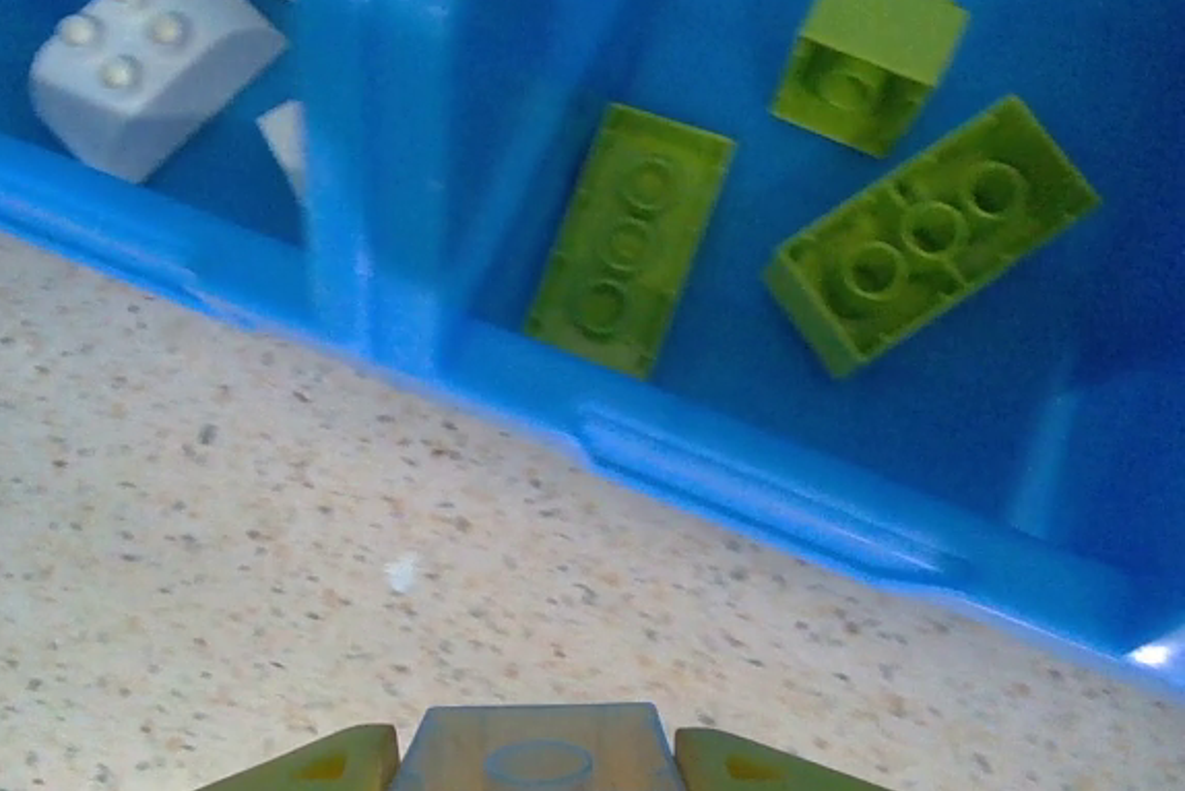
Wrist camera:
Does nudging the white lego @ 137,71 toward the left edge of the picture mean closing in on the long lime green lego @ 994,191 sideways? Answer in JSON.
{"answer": "no"}
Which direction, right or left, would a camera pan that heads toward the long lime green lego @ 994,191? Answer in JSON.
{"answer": "right"}
